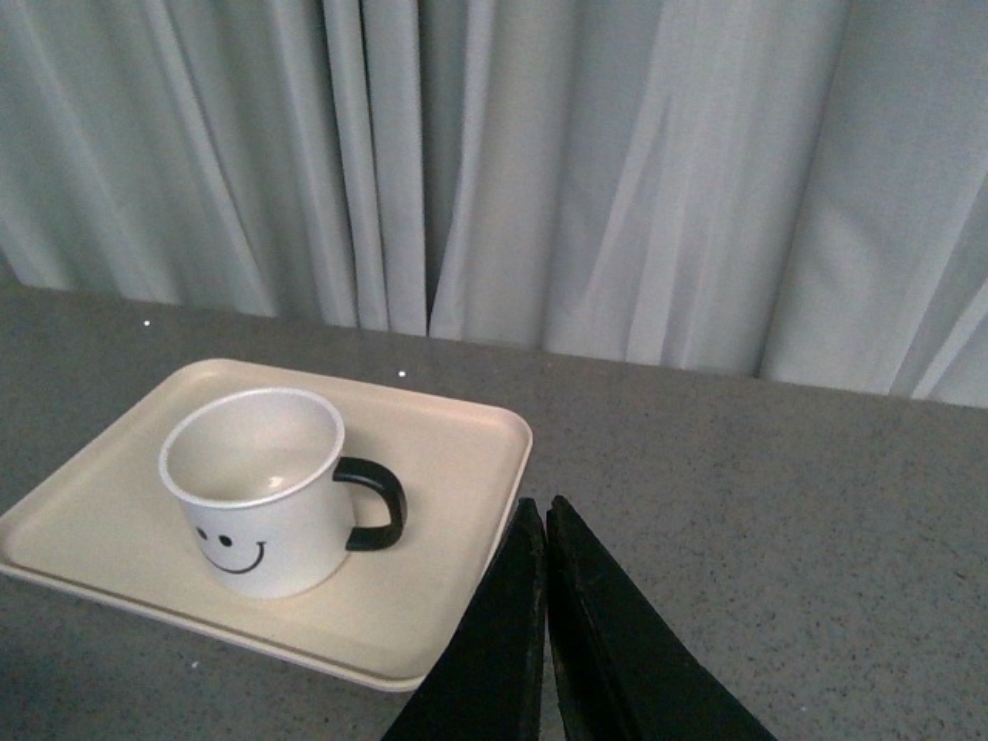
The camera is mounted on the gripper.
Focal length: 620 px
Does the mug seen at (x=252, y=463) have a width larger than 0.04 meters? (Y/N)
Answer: Y
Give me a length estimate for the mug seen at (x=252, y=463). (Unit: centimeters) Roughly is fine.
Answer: Approx. 12 centimeters
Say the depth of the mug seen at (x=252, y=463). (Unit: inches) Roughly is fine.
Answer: Approx. 15 inches
